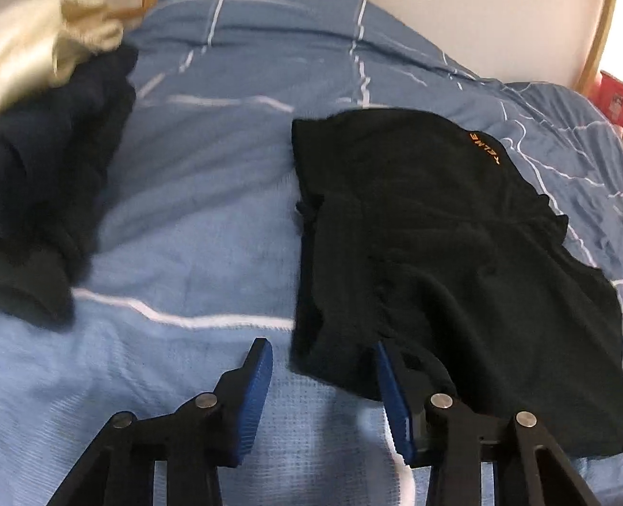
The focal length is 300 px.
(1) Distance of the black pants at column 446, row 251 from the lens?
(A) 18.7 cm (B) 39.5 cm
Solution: (A) 18.7 cm
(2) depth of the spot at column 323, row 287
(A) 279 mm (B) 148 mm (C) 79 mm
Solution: (B) 148 mm
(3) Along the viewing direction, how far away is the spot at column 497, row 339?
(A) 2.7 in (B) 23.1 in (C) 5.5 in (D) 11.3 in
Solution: (C) 5.5 in
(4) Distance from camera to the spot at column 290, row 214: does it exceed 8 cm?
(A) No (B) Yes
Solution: (B) Yes
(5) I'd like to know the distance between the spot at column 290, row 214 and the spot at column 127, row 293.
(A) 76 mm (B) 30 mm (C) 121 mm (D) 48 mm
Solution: (C) 121 mm
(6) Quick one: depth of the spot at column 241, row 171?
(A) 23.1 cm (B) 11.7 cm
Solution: (A) 23.1 cm
